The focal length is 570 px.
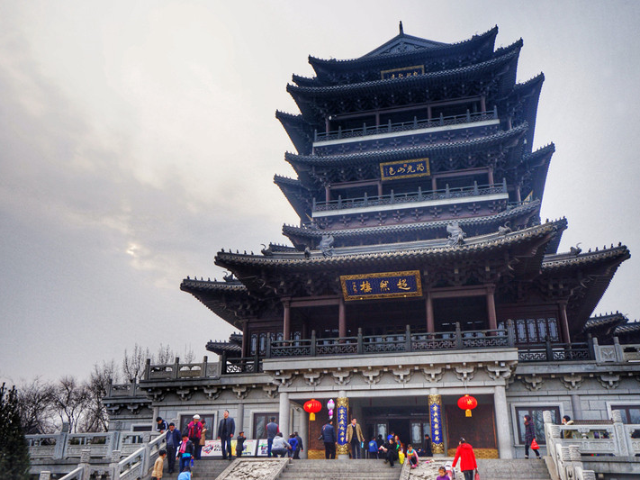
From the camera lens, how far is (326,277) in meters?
23.8

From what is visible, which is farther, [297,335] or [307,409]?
[297,335]

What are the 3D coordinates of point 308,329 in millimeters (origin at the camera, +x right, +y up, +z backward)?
(-548, -4178, -26549)

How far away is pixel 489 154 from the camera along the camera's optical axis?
29652 millimetres

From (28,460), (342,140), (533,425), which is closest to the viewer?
(28,460)

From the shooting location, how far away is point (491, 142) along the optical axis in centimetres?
2903

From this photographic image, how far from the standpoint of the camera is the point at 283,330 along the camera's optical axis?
81.3ft

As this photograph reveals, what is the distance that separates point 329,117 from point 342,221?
7329 mm

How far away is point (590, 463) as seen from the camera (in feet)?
48.4

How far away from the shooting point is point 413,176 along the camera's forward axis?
99.9ft

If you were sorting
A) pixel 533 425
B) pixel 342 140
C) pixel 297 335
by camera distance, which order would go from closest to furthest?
pixel 533 425, pixel 297 335, pixel 342 140

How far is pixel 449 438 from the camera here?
2254 centimetres

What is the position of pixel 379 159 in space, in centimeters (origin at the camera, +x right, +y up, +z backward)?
(325, 438, -3092)

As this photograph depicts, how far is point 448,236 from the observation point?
27428 millimetres

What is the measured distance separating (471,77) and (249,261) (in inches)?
680

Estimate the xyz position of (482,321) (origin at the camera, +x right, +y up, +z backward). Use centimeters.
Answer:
(699, -351, -2425)

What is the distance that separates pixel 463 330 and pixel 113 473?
15.5 metres

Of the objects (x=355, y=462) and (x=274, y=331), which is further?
(x=274, y=331)

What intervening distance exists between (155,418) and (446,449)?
12439mm

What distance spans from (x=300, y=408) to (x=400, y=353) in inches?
196

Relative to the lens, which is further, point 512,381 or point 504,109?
point 504,109

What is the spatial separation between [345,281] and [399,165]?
32.9 ft

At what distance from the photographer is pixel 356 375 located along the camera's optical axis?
2118cm
